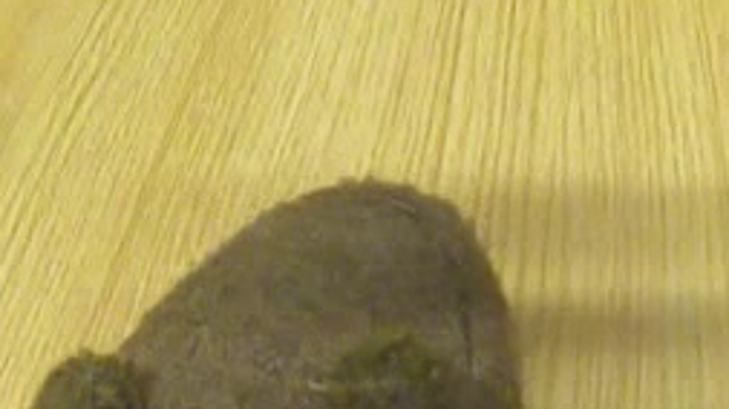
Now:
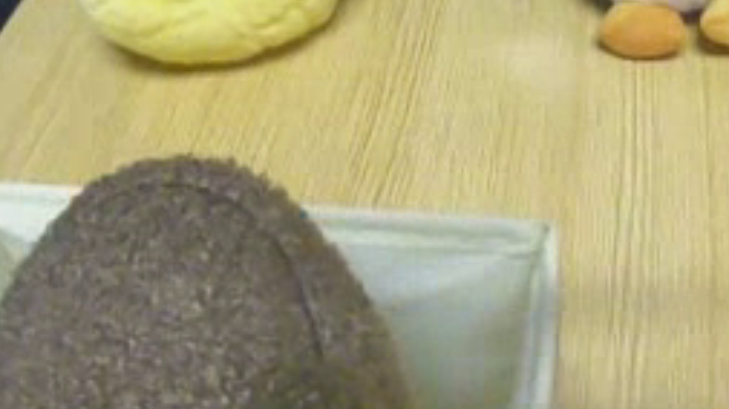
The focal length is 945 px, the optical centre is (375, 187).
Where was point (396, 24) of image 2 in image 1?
out of view
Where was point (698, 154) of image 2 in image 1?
out of view
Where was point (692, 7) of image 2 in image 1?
out of view
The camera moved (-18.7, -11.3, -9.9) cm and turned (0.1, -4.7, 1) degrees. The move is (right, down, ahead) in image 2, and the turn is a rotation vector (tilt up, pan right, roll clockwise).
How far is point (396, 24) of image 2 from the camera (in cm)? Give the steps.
Match in image 1: out of view, so can't triangulate
Depth ≈ 57.5 cm
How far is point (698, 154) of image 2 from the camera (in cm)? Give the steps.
Match in image 1: out of view, so can't triangulate
Depth ≈ 47.3 cm
